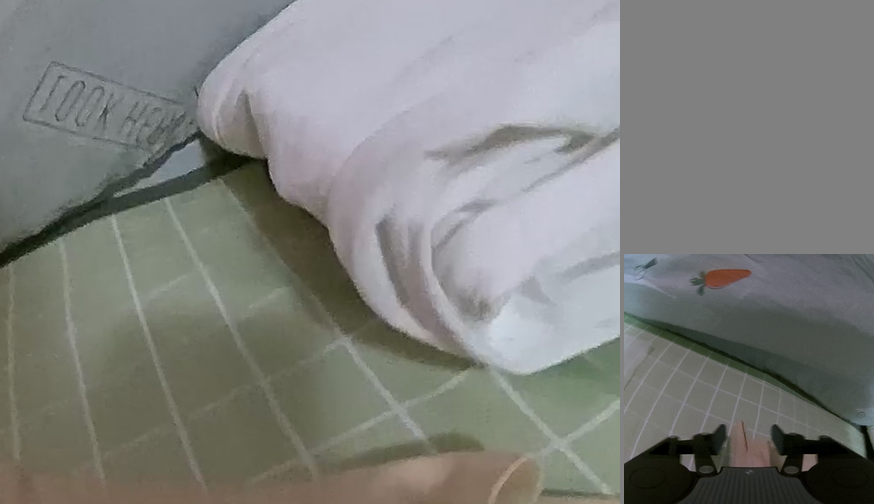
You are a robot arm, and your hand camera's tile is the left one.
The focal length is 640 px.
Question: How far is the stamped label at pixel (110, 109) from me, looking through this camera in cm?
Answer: 38.8

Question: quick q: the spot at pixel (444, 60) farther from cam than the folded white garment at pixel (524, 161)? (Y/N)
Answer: Y.

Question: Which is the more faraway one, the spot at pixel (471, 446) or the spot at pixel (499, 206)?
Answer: spot at pixel (471, 446)

